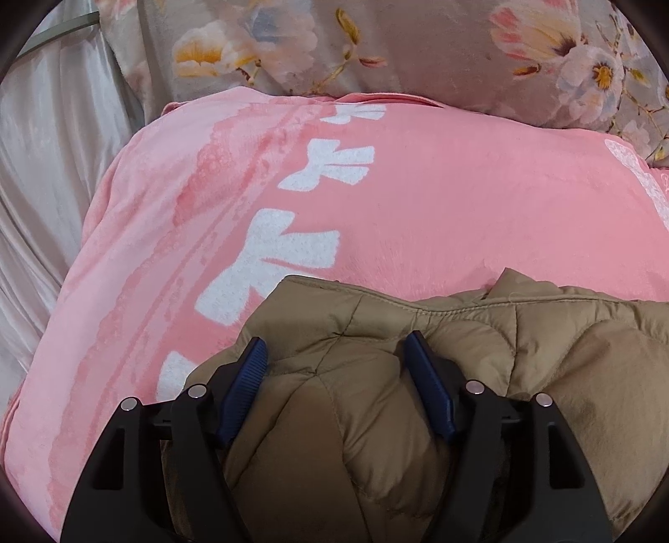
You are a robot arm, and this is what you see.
### From this vantage point, how far off is the quilted tan jacket seen at (376, 376)?
~4.0 inches

### Distance from camera to the spot at (322, 138) minus distance to the spot at (205, 297): what is it?
~5.1 inches

### the spot at (373, 351) further than 9.3 inches from cam
no

### Taking 20 inches as the threshold, is the spot at (246, 113) beyond it from the camera?
no

### Depth reading at the spot at (302, 67)?
~13.8 inches

